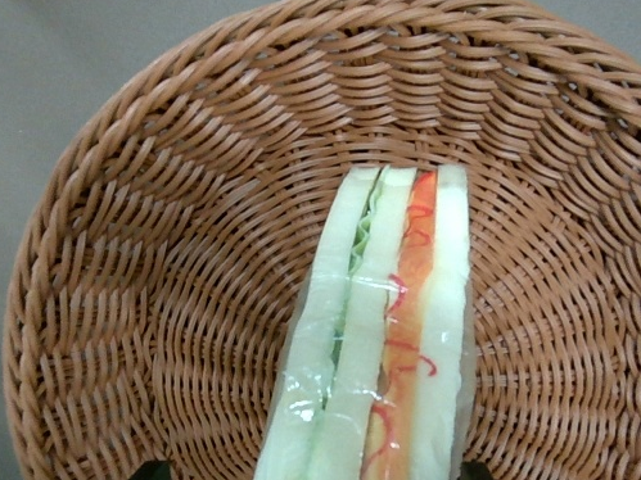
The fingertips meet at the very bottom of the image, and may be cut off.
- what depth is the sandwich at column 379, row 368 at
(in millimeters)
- 138 millimeters
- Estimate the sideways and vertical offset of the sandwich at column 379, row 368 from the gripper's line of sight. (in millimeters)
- right: 18 millimeters and up: 40 millimeters
